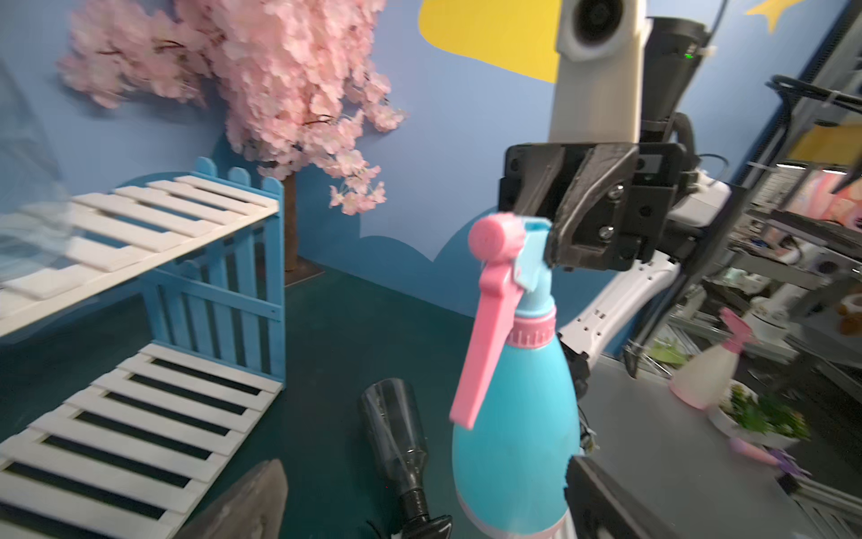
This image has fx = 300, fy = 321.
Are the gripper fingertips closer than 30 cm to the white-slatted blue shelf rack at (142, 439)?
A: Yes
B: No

B

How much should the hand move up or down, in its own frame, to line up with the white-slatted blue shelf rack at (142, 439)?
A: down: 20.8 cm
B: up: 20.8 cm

A

